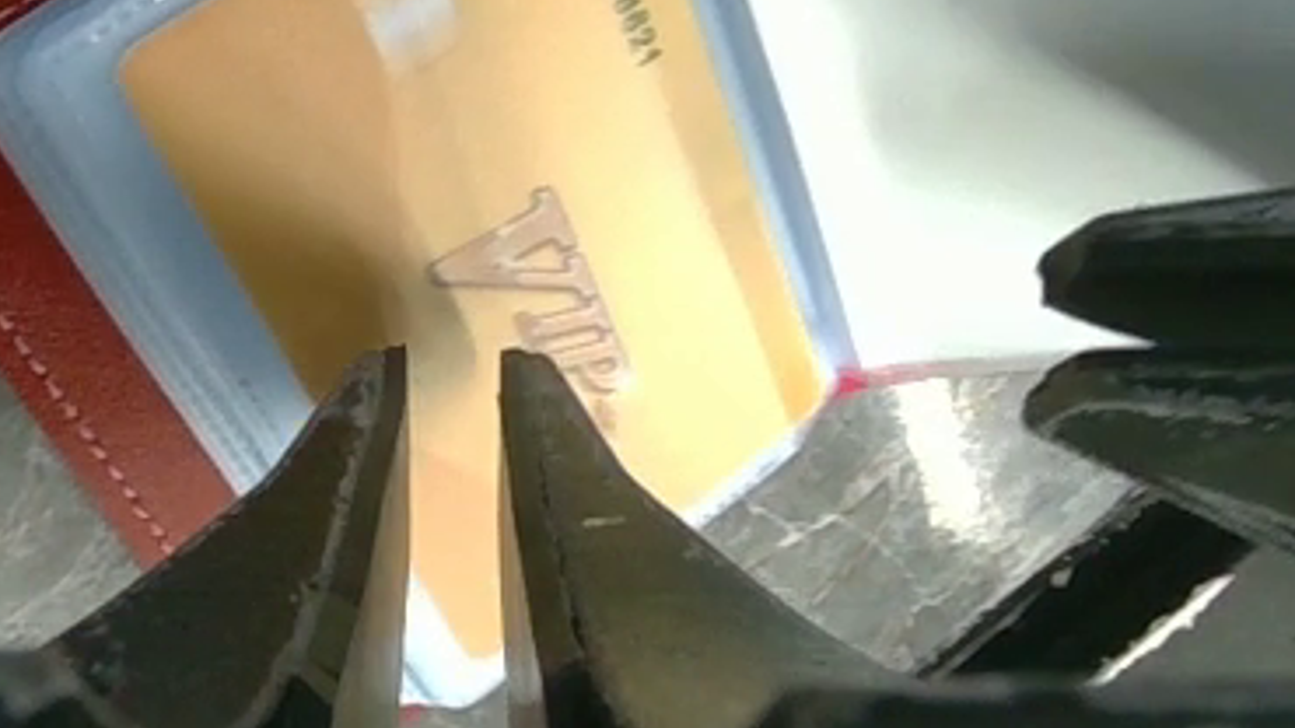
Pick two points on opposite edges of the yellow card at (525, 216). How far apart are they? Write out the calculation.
True size ≈ 5.2 cm
Edge pixels: (292, 358), (723, 97)
Apparent size = sqrt((723 - 292)^2 + (358 - 97)^2) = 504 px
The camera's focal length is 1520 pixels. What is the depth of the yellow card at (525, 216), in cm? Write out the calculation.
Distance from the camera = focal length * true size / apparent size = 1520 * 5.2 / 504 = 15.7 cm
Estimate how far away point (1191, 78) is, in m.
0.148
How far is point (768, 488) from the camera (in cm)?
20.6
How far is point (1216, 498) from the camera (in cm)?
14.0
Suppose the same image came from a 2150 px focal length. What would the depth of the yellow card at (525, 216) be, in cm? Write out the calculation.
Distance from the camera = focal length * true size / apparent size = 2150 * 5.2 / 504 = 22.2 cm
